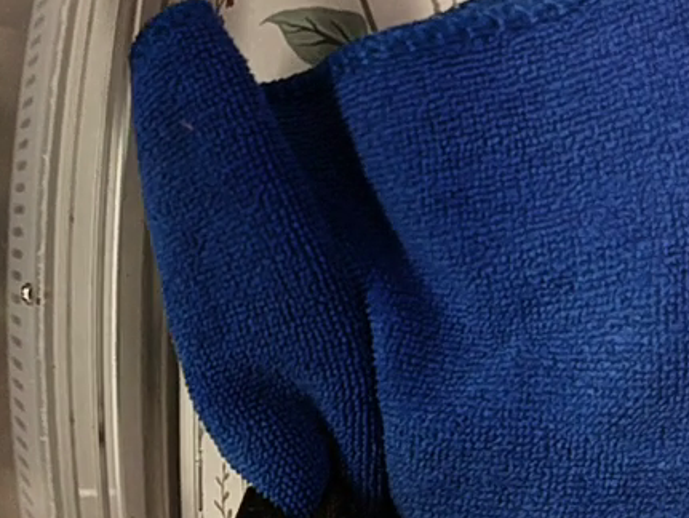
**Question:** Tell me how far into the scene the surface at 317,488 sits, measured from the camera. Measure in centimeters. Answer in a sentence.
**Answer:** In this image, the depth of the surface at 317,488 is roughly 8 cm.

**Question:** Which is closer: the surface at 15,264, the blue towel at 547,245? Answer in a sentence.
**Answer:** Weighing the surface at 15,264 against the blue towel at 547,245 for camera distance, the nearer is the blue towel at 547,245.

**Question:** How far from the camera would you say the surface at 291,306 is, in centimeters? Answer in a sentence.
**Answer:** The surface at 291,306 has a depth from the camera of 8 cm.

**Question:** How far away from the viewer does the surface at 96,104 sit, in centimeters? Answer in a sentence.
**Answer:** Looking through the camera, the surface at 96,104 is about 18 cm away.

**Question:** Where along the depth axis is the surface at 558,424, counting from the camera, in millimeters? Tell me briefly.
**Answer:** The depth of the surface at 558,424 is 73 mm.

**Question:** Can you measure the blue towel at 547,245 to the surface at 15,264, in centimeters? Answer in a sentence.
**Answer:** As the crow flies, the blue towel at 547,245 to the surface at 15,264 is 25 cm.

